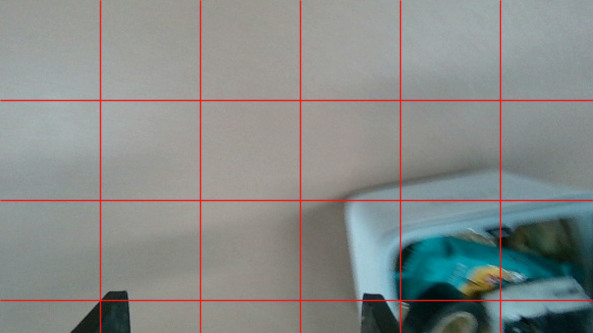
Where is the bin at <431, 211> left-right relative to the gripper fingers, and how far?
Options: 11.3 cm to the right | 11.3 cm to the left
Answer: 11.3 cm to the right
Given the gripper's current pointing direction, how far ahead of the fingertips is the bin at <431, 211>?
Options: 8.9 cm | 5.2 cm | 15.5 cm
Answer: 8.9 cm
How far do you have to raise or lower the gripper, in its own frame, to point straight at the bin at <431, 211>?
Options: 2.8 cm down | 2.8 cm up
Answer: 2.8 cm up
